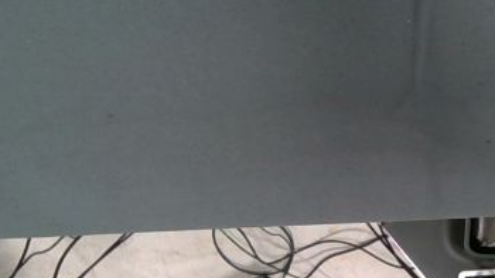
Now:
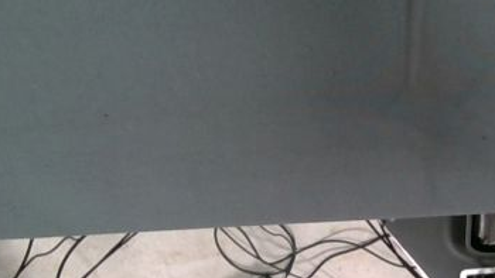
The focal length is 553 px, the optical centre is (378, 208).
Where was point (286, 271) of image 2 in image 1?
[284, 271]
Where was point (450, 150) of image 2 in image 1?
[454, 153]
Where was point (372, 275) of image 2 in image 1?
[370, 276]
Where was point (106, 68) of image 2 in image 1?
[112, 68]
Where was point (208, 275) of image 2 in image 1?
[206, 275]
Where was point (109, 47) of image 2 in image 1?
[115, 47]
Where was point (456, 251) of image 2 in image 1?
[454, 253]
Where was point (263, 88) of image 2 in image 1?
[269, 90]
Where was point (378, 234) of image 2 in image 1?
[376, 235]
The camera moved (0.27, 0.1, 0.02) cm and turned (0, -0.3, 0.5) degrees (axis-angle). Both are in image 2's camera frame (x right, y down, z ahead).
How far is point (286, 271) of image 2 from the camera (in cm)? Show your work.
In image 1: (284, 271)
Lens distortion: small
Without the rotation = (284, 271) rotated by (0, 0.3, -0.5) degrees = (288, 272)
Shift in x = 288 - 286 = 2 px, too small to triangulate
Estimated depth ≈ 146.7 cm
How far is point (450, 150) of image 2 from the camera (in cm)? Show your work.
In image 1: (454, 153)
Lens distortion: small
Without the rotation = (454, 153) rotated by (0, 0.3, -0.5) degrees = (456, 152)
Shift in x = 456 - 450 = 6 px, too small to triangulate
Estimated depth ≈ 24.0 cm
